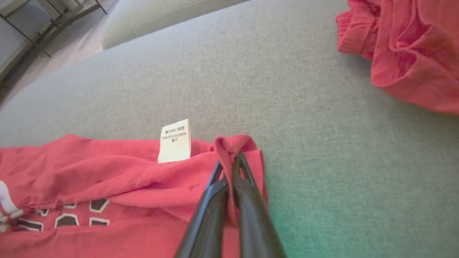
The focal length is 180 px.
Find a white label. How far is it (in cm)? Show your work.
Pixel: (174, 141)
Opposite edges: (171, 124), (175, 161)
Size in the image = √((175 − 171)² + (161 − 124)²) = 37 px
True size ≈ 2.9 cm
Depth = focal length × true size ÷ size in the image = 180 × 2.9 ÷ 37 = 14.1 cm
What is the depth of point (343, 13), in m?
0.170
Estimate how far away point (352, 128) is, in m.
0.137
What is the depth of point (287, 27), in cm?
21.3
